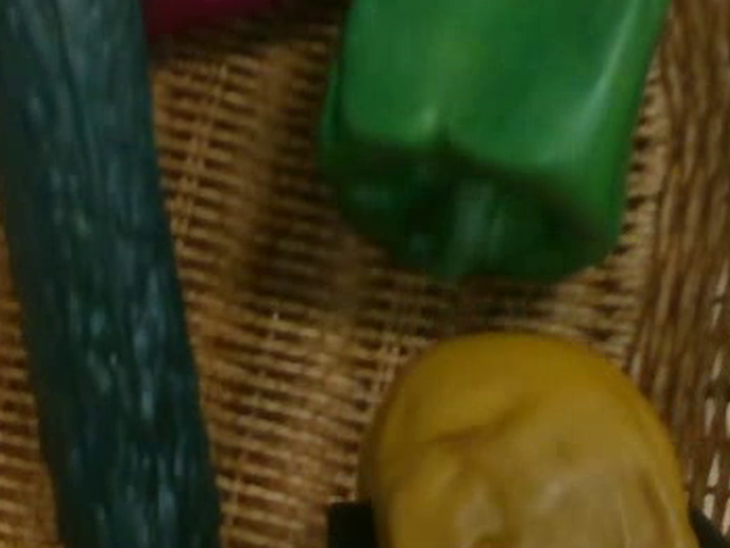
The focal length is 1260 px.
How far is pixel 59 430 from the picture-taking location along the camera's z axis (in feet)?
0.799

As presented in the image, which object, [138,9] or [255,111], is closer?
[138,9]

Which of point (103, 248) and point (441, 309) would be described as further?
point (441, 309)

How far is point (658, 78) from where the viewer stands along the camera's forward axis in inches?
11.50

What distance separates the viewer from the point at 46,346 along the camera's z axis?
244 mm

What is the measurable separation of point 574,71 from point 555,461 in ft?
0.317

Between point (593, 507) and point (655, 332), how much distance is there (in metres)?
0.126

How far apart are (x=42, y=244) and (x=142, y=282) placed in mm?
20

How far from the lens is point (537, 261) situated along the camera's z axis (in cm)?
26.1

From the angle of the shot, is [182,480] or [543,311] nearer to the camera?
[182,480]

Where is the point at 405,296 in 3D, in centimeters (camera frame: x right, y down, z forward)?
(0.9, 0.5, 28.9)

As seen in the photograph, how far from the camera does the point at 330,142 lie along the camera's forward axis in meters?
0.245

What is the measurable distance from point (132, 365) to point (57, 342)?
0.050ft

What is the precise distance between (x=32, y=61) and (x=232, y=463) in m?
0.101

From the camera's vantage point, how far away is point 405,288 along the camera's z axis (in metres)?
0.290

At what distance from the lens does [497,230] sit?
25.4 centimetres

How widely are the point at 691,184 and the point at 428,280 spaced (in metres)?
0.061

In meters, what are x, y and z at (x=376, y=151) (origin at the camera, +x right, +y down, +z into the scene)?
(0.002, -0.023, 0.240)

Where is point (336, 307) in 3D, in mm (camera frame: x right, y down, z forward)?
(-6, 8, 292)

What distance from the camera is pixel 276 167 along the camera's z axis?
0.988 ft

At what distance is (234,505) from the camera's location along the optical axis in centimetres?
28.2
